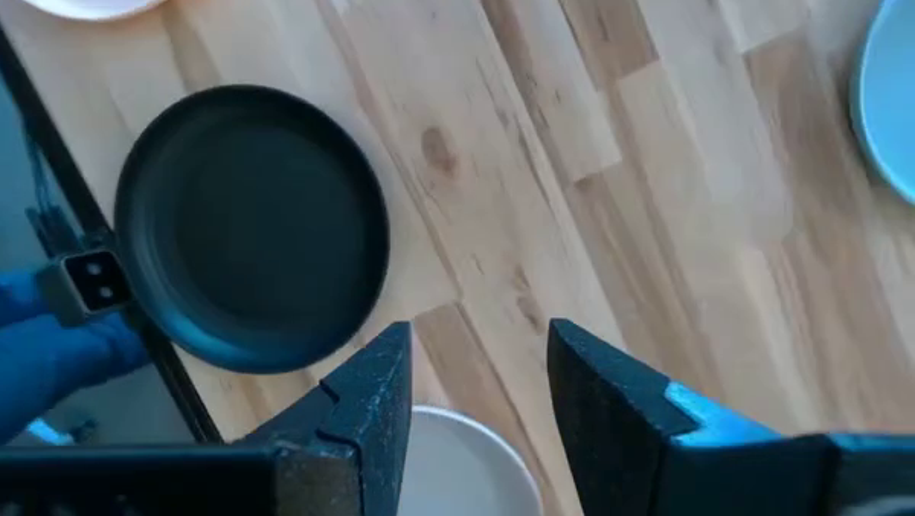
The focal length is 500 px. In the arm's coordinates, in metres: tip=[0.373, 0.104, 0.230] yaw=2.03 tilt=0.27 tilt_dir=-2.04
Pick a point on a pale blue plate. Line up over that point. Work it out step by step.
Pale blue plate: pixel (882, 98)
Spot straight below the gripper: (509, 236)
Gap right in the image ≈ 0.222 m
Gap up in the image ≈ 0.088 m
Image right, in the arm's axes = (cos(yaw), sin(yaw)) = (cos(2.03), sin(2.03)) = (-0.443, 0.896)
Image up, in the arm's axes = (-sin(yaw), cos(yaw)) = (-0.896, -0.443)
Move = gap right · image right + gap up · image up = 0.222 · (-0.443, 0.896) + 0.088 · (-0.896, -0.443) = (-0.177, 0.160) m
Target = tip + move = (0.373, 0.104) + (-0.177, 0.160) = (0.196, 0.264) m
Distance to move = √((-0.177)² + 0.160²) = 0.239 m
Lined up to begin with (within 0.02 m)? 0.239 ≥ 0.02, so no
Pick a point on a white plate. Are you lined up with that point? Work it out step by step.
White plate: pixel (89, 6)
Spot straight below the gripper: (509, 236)
Gap right in the image ≈ -0.290 m
Gap up in the image ≈ 0.157 m
Image right, in the arm's axes = (cos(yaw), sin(yaw)) = (cos(2.03), sin(2.03)) = (-0.443, 0.896)
Image up, in the arm's axes = (-sin(yaw), cos(yaw)) = (-0.896, -0.443)
Move = gap right · image right + gap up · image up = -0.290 · (-0.443, 0.896) + 0.157 · (-0.896, -0.443) = (-0.012, -0.329) m
Target = tip + move = (0.373, 0.104) + (-0.012, -0.329) = (0.361, -0.225) m
Distance to move = √((-0.012)² + (-0.329)²) = 0.329 m
Lined up (within 0.02 m)? 0.329 ≥ 0.02, so no
